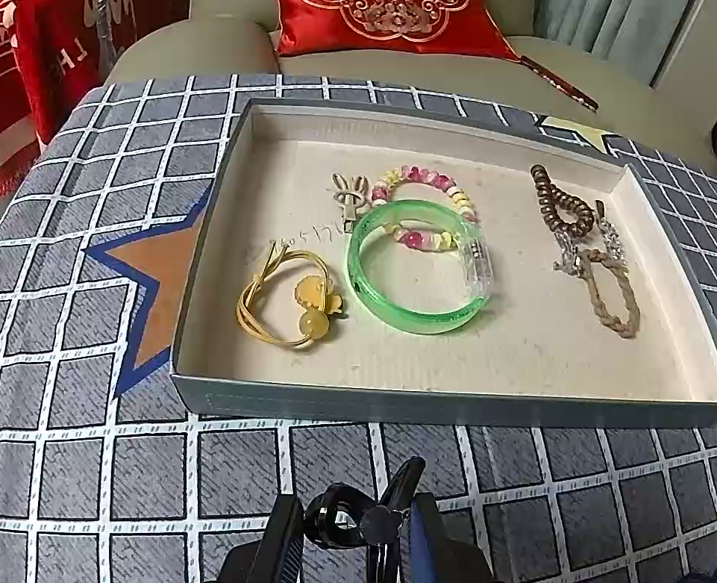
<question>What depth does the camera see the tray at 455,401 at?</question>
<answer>17.3 cm</answer>
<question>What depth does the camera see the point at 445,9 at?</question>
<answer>70.5 cm</answer>
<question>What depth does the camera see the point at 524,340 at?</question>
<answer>22.9 cm</answer>
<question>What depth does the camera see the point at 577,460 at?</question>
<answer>19.4 cm</answer>
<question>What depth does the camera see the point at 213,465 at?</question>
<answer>17.4 cm</answer>
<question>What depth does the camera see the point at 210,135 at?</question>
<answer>32.0 cm</answer>
